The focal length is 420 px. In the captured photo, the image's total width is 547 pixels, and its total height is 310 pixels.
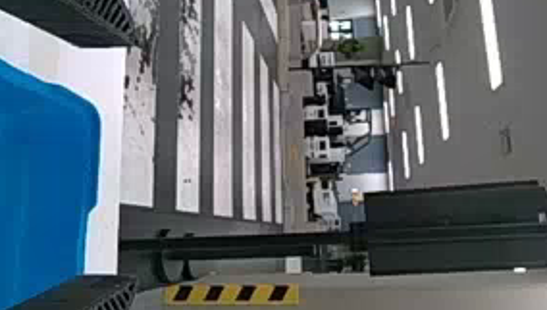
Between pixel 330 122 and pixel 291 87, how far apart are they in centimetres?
94.3

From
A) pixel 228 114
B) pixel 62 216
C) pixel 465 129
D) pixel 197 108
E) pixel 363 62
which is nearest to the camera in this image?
pixel 62 216

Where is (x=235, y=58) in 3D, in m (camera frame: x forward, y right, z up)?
(4.449, -0.393, 1.019)

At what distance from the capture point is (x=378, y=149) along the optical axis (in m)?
7.306

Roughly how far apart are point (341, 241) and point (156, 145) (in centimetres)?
137.0

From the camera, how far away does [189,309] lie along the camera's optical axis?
2.441m

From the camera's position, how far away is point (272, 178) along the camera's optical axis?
241.53 inches

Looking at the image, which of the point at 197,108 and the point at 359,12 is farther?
the point at 359,12

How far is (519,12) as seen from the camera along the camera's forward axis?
353.9 centimetres

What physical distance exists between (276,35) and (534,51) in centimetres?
448.6

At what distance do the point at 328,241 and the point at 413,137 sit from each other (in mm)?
5555

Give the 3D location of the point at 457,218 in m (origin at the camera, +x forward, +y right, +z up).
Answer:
(1.595, 0.716, -0.247)

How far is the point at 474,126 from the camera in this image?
15.214 feet

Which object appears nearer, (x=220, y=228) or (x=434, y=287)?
(x=434, y=287)

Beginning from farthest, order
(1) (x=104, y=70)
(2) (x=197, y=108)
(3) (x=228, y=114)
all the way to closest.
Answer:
(3) (x=228, y=114), (2) (x=197, y=108), (1) (x=104, y=70)

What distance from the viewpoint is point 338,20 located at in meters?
7.213

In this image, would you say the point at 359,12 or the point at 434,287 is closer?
the point at 434,287

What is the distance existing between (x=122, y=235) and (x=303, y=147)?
18.539 ft

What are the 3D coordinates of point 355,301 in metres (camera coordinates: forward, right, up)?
(2.260, 0.448, -0.801)

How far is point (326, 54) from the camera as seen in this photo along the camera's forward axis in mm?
7250

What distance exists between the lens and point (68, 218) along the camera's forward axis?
0.466 metres

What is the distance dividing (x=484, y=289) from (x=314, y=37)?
585.3 centimetres

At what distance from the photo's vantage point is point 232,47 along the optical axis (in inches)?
169.21
